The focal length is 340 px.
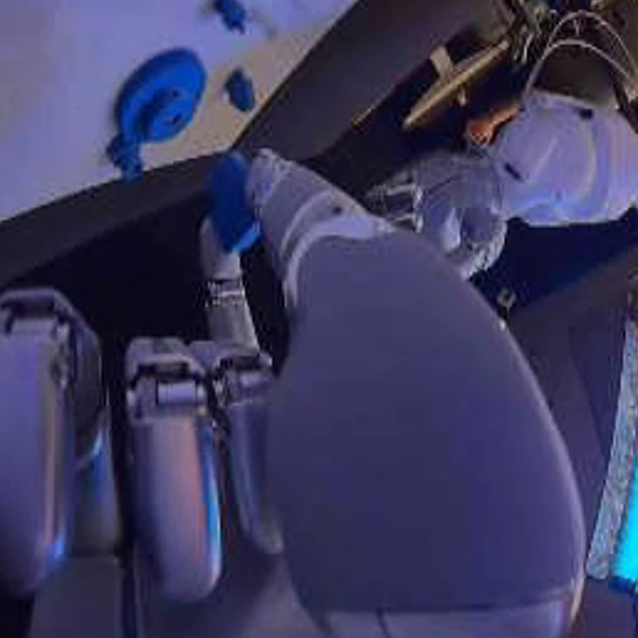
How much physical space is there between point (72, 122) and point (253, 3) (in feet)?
0.391

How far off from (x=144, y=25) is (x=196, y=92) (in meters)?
0.055

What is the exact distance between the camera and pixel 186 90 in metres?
0.171

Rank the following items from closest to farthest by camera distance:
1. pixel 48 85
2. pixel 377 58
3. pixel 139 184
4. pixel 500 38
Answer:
pixel 48 85, pixel 139 184, pixel 377 58, pixel 500 38

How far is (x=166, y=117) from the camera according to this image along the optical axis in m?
0.173

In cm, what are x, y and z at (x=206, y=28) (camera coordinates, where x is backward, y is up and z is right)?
(-15.8, 13.5, -6.4)

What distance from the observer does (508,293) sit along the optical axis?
2.913m

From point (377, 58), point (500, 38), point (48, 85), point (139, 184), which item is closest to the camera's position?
point (48, 85)

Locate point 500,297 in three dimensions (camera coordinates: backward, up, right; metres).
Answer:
(-2.956, 0.153, 1.749)

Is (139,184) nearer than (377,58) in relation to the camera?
Yes

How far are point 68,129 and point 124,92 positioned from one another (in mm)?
36

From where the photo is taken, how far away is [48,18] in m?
0.080

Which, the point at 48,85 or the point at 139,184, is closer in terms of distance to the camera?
the point at 48,85

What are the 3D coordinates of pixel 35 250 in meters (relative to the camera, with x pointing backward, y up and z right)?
(-0.219, 0.045, -0.240)

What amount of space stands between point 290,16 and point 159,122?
0.113 metres

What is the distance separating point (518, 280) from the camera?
2.856 m

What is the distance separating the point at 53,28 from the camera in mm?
86

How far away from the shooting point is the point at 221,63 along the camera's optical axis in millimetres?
200

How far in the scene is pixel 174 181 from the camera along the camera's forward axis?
33.7 centimetres

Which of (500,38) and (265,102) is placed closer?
(265,102)

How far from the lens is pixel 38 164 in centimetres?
14.0

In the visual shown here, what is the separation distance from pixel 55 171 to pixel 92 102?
4.9 centimetres

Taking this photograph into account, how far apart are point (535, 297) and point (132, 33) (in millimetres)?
3421
